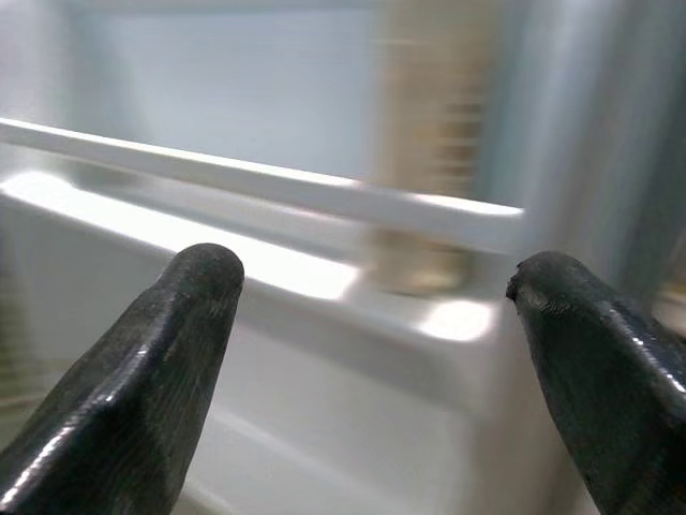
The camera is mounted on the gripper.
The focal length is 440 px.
Pixel 581,446 — depth in centimeters? Answer in JSON.
Answer: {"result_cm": 7.4}
How far into the scene is pixel 519,276, counting from the camera in centimeters? Answer in JSON.
Answer: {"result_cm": 10.0}
how much behind pixel 125,399 is pixel 527,323
(Unit: centimeters) Answer in JSON.
Answer: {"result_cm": 4.0}
the depth at pixel 595,335 in centimeters? Answer in JSON.
Answer: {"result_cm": 7.0}
I'm wondering how far pixel 581,446 is from pixel 569,282. (Unit: centimeters) Answer in JSON.
Answer: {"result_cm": 2.9}
Find the depth of pixel 188,439. (Unit: centimeters) Answer in JSON.
Answer: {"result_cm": 7.1}
From this vantage point, how far off is pixel 569,282 in centimeters? Answer in JSON.
Answer: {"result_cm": 8.1}
